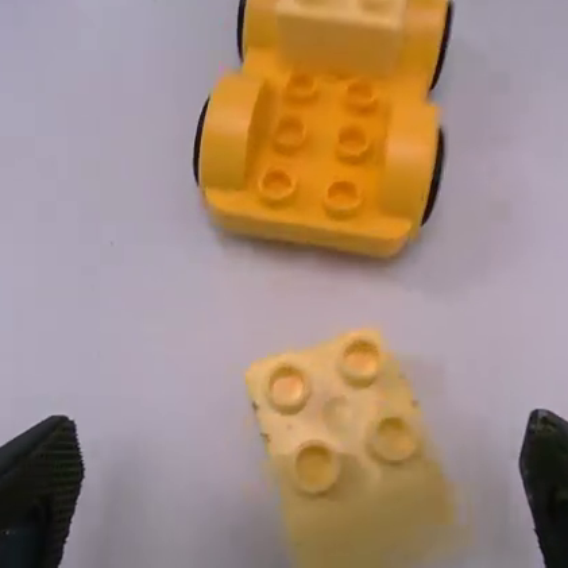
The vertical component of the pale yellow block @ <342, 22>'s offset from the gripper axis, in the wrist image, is 2.6 inches up.
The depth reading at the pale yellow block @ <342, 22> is 5.1 inches.
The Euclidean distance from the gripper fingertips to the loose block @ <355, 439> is 0.5 inches.
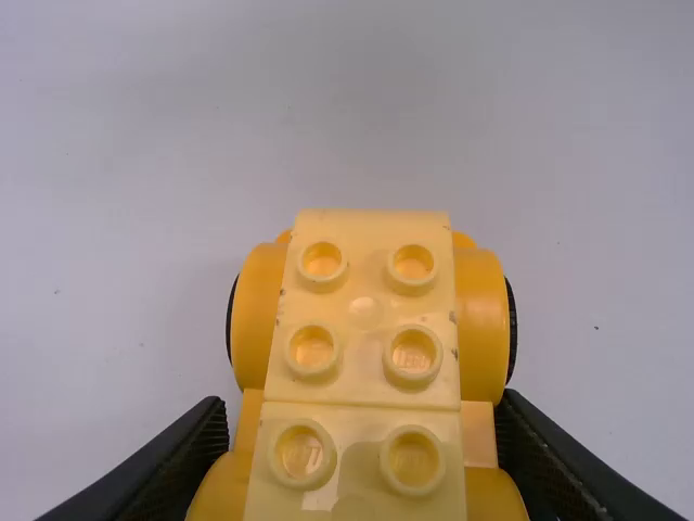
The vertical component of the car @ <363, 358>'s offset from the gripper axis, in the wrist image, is 1.1 inches up.
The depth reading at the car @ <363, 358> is 2.7 inches.
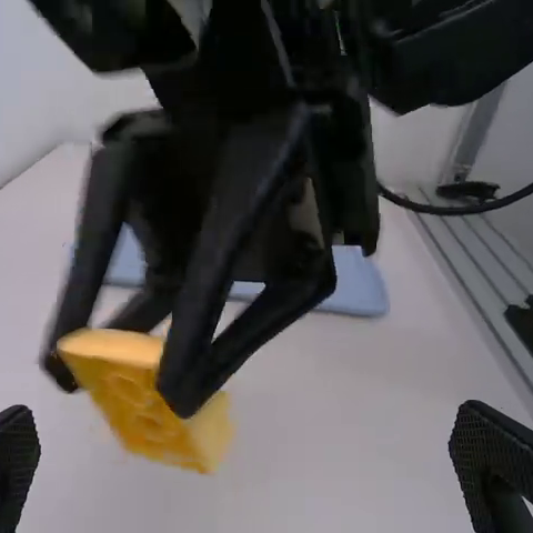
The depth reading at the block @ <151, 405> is 4.2 inches.
